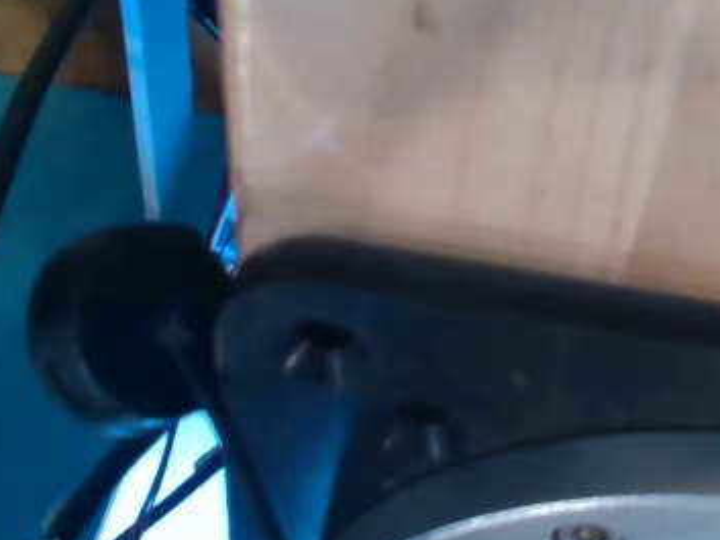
Quick one: the point at (417, 172) or the point at (5, 422), which is farther out from the camera?
point at (5, 422)
I want to know how far the point at (647, 145) is from the camera. [meters] Digits only.
0.118
Guess how far the point at (43, 278) is from the lens. [meters] Digits only.
0.148
Give the depth of the point at (388, 251) relative to the camera. [meters] Digits only.
0.135
